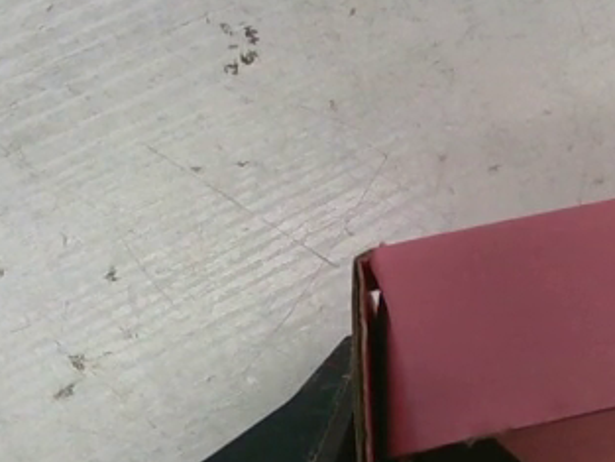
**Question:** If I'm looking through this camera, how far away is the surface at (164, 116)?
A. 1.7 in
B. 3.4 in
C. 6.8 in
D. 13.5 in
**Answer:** C.

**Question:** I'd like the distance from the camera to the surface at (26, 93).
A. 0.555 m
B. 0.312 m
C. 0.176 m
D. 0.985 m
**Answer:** C.

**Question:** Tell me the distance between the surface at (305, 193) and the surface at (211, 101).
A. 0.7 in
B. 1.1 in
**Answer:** B.

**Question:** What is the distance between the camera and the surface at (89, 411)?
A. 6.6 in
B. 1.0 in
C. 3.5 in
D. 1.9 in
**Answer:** A.

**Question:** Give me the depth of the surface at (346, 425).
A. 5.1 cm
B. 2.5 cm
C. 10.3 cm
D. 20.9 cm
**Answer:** C.

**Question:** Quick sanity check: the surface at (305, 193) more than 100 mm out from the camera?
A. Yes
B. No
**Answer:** A.

